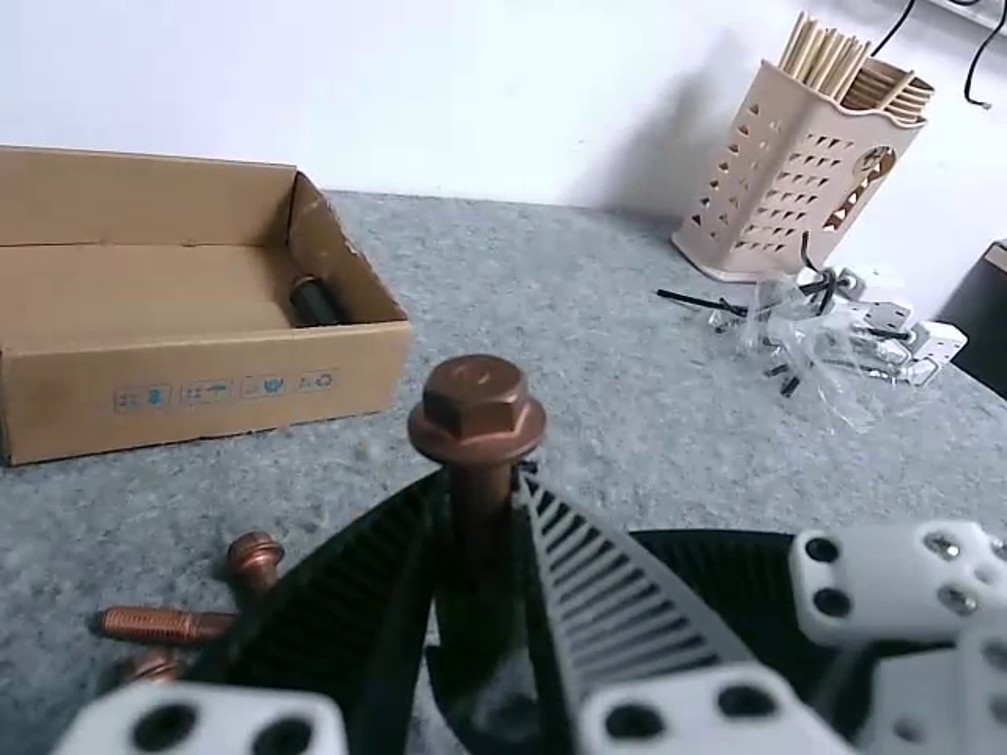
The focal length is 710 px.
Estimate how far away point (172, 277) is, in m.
0.361
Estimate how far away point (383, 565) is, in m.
0.106
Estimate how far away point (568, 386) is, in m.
0.396
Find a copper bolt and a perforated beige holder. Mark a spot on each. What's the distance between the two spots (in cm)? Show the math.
Copper bolt: pixel (477, 412), depth ≈ 10.6 cm
Perforated beige holder: pixel (793, 156), depth ≈ 55.7 cm
Offset in the image plane ≈ 29.0 cm
Depth offset = 55.7 - 10.6 = 45.1 cm
Straight-line distance = sqrt(offset in the image plane^2 + depth offset^2) = sqrt(29.0^2 + 45.1^2) = 53.6 cm
